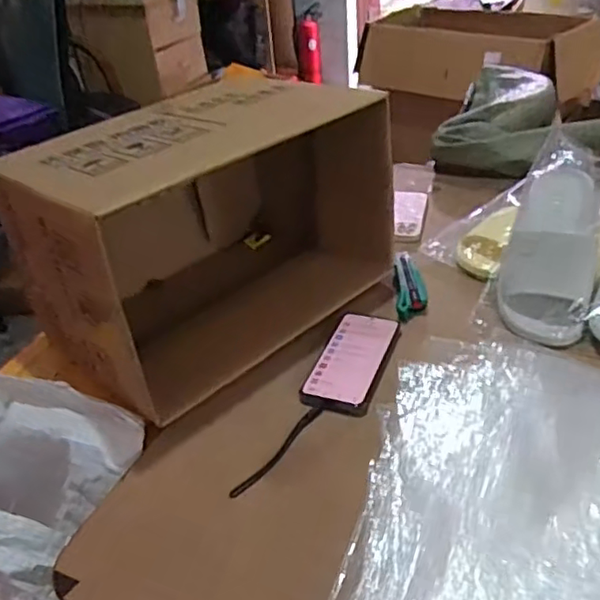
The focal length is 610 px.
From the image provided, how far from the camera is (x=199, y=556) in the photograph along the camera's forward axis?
0.529 m

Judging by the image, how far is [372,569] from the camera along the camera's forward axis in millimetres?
460

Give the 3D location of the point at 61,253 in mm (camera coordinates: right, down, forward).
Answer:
(-249, -48, 644)

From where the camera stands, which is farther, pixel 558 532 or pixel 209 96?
pixel 209 96

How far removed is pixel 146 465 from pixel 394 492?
10.33 inches

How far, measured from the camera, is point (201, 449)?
0.630 meters

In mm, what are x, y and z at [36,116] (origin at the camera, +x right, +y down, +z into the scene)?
(-773, -535, 1841)

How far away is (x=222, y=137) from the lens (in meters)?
0.682

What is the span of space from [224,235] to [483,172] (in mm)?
533

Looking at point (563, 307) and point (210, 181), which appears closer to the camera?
point (563, 307)

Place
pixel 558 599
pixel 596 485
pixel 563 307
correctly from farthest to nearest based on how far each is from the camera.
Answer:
pixel 563 307, pixel 596 485, pixel 558 599

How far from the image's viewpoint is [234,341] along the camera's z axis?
806mm

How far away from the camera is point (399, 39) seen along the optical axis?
2.447 m

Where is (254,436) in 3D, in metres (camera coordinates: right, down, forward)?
(-0.048, 0.145, 0.638)

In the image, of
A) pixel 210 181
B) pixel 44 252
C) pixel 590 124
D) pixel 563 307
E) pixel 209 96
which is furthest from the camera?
pixel 590 124

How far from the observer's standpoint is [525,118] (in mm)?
1233

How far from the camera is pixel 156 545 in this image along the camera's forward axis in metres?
0.535

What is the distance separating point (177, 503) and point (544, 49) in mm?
2167

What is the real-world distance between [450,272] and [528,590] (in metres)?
0.508

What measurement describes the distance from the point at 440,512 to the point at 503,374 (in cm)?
15.4

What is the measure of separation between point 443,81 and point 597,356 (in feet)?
6.217

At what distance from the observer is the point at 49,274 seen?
691 mm

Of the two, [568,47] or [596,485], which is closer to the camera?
[596,485]
